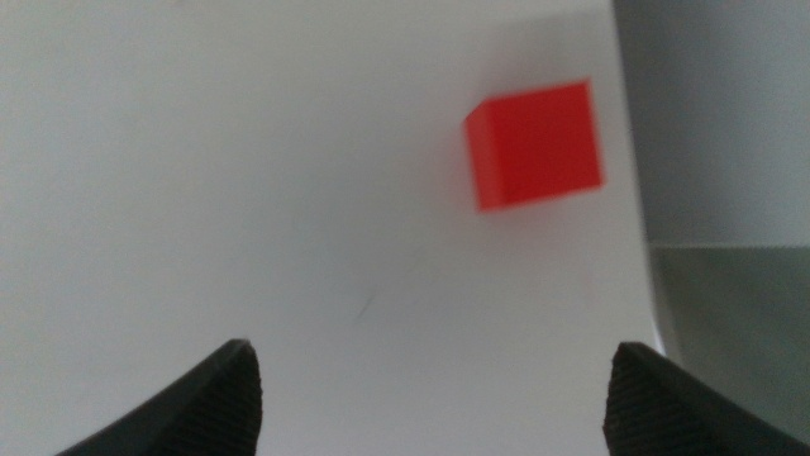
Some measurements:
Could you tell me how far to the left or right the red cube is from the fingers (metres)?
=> Roughly 0.049 m right for the red cube.
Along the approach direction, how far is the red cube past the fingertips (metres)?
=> The red cube: 0.154 m.
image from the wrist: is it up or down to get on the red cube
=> Up in the wrist-cam view.
